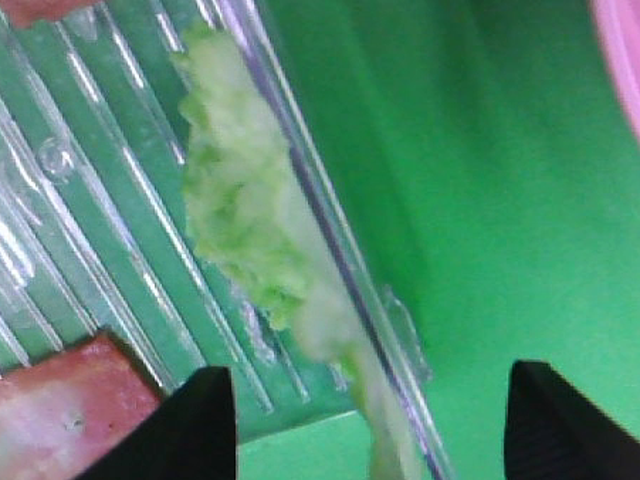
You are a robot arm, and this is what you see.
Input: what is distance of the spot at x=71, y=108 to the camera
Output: 16.6 cm
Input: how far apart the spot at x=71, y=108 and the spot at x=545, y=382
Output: 12.1 cm
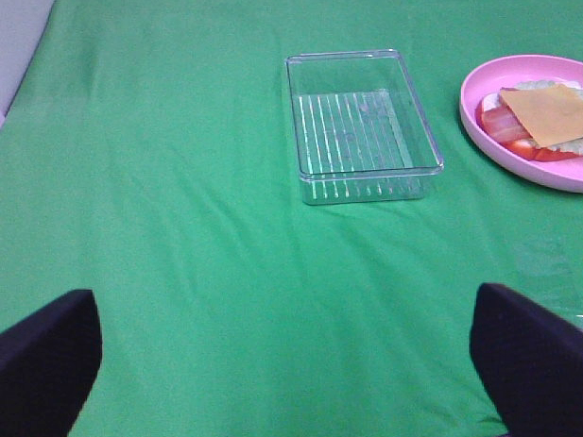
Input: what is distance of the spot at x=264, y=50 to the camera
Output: 61.7 cm
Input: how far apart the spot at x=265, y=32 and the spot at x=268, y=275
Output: 38.8 cm
